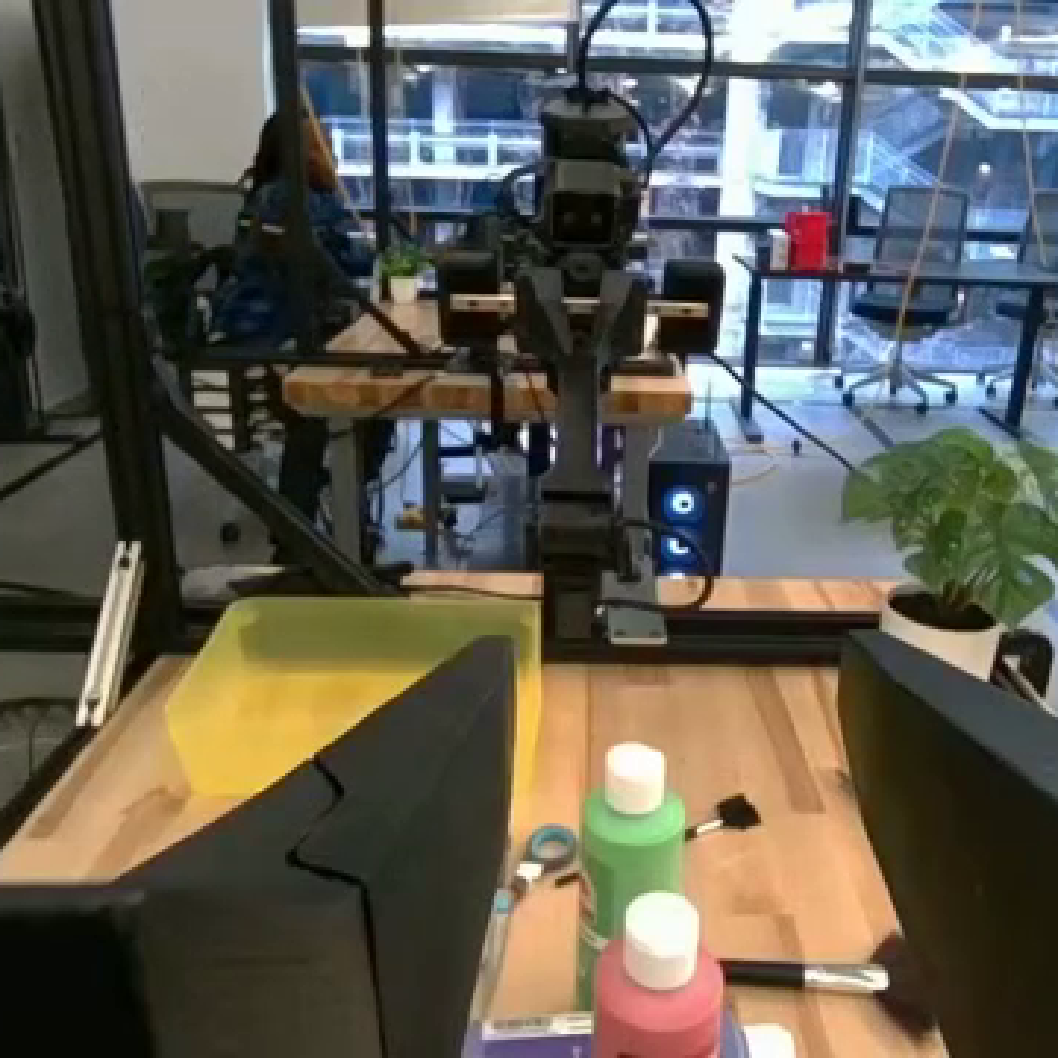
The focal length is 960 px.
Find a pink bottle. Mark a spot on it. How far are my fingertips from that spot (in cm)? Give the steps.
Where the fingertips would meet: at (699, 689), depth: about 10.9 cm
Pink bottle: at (656, 971), depth: about 34.4 cm
Ahead = object depth - fingertip depth = 34.4 - 10.9 = 23.5 cm
Right of the fingertips: about 0.8 cm
Down from the fingertips: about 14.2 cm
Total distance = sqrt(ahead^2 + right^2 + down^2) = sqrt(23.5^2 + 0.8^2 + 14.2^2) = 27.5 cm
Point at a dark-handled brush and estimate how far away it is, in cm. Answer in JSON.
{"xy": [736, 809], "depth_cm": 66.0}
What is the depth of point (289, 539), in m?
0.792
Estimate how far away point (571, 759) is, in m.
0.714
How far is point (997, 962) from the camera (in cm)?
7.9
